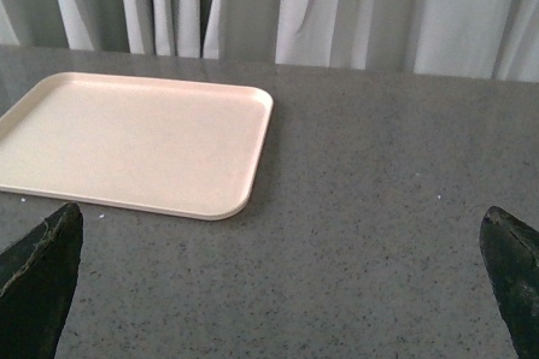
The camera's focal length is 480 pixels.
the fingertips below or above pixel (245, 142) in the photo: Below.
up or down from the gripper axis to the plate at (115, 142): Down.
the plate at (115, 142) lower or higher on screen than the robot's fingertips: Higher.
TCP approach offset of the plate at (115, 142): 36.1 cm.
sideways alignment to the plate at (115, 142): 14.9 cm to the left.
